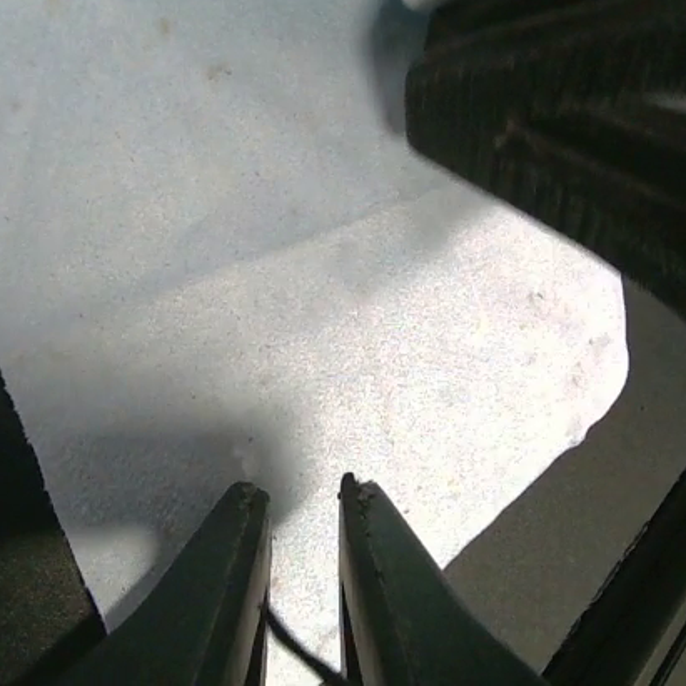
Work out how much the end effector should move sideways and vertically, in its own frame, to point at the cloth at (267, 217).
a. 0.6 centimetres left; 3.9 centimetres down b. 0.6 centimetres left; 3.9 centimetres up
b. 0.6 centimetres left; 3.9 centimetres up
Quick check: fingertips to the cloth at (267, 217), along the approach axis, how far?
2.0 centimetres
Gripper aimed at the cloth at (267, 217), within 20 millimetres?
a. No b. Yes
a. No
